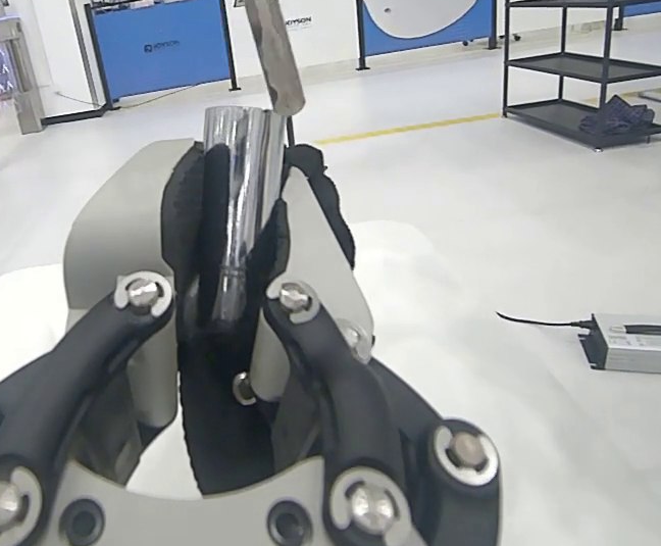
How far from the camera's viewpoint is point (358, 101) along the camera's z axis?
3968mm

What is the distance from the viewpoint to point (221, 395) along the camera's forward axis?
11.2 cm

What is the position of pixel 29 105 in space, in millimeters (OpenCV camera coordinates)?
(-2951, -1620, 4166)

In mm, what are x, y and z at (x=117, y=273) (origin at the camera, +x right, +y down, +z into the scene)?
(-39, 1, 86)

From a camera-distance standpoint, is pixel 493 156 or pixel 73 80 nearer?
pixel 493 156

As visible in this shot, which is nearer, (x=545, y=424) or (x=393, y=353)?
(x=545, y=424)

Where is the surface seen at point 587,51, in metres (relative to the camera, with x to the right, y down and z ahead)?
(2.124, -1.831, 4.377)

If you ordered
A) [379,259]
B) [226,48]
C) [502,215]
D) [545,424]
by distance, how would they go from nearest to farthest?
[545,424] < [379,259] < [502,215] < [226,48]

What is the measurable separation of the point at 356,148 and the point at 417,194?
2.499 ft

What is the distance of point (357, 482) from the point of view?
7.0cm

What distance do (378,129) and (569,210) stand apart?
146.5 centimetres

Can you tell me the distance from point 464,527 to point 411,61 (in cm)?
555.3

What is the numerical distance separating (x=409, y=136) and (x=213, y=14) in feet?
9.400

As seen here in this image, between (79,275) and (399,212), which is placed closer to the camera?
(79,275)

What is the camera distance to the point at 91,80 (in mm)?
4507

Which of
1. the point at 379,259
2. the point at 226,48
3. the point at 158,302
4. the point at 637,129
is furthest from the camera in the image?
the point at 226,48

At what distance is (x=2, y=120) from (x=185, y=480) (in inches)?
208.15

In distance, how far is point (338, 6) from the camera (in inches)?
188.72

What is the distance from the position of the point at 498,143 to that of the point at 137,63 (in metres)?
3.755

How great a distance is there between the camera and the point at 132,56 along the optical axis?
4663 millimetres

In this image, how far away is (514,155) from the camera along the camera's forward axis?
2709 mm

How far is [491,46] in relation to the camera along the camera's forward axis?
521.3cm

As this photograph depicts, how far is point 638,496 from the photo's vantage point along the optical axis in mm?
370
